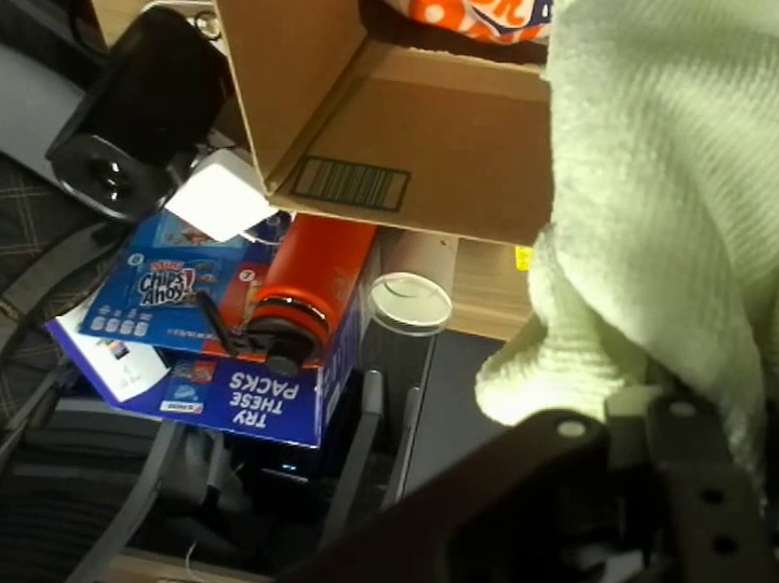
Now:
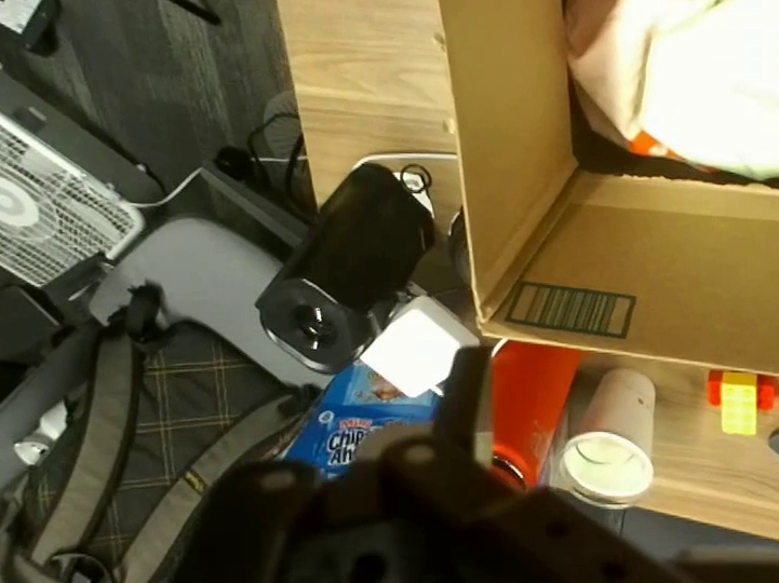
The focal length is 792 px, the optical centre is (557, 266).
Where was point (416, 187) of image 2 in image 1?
[212, 34]
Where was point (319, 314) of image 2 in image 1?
[115, 167]
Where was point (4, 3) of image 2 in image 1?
out of view
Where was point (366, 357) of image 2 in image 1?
[170, 207]
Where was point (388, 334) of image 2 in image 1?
[190, 186]
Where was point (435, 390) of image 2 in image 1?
[244, 236]
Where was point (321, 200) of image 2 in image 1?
[109, 39]
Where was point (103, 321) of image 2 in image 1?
out of view
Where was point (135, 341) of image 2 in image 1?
out of view
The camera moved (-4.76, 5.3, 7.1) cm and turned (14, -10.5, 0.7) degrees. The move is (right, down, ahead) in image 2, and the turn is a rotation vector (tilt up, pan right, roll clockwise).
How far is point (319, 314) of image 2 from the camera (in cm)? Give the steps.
Match in image 1: (115, 167)
Lens distortion: small
With the camera's turn undone = (115, 167) rotated by (-14, 10.5, -0.7) degrees = (290, 366)
Disparity in y = 366 − 314 = 52 px
Pixels from centre = 366 − 266 = 100 px
Depth = (focal length × move down − pixels from centre × move ahead) / disparity = (792 × 5.3 − 100 × 7.1) / 52 = (4197.6 − 710) / 52 = 3487.6 / 52 = 67.1 cm
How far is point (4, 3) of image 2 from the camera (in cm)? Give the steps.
Match in image 1: out of view, so can't triangulate
Depth ≈ 169.5 cm
